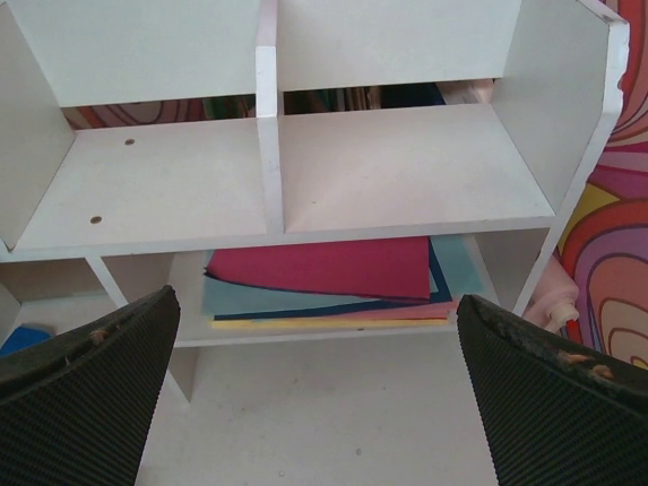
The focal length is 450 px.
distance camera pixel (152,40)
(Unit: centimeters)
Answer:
That's 33.0 cm.
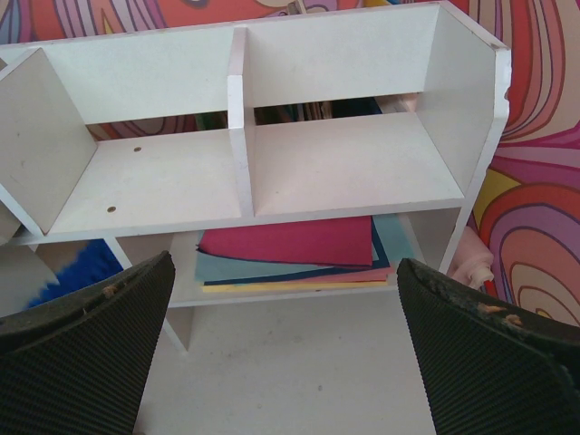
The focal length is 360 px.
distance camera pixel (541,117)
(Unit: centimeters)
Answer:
That's 36.5 cm.
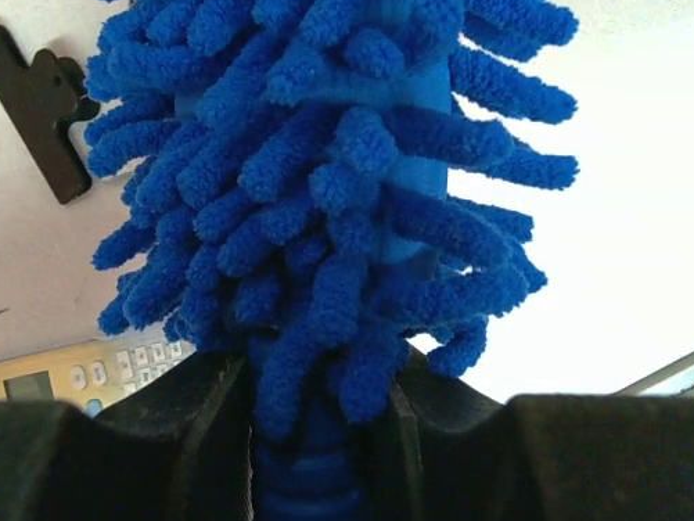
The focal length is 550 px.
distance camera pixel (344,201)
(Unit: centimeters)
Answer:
That's 8.8 cm.
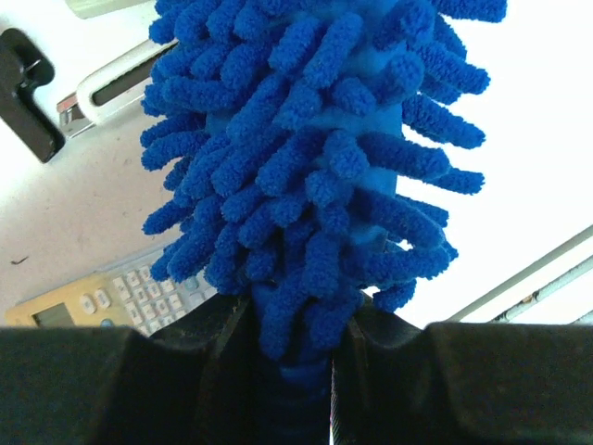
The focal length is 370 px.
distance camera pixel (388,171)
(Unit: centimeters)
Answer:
That's 9.1 cm.
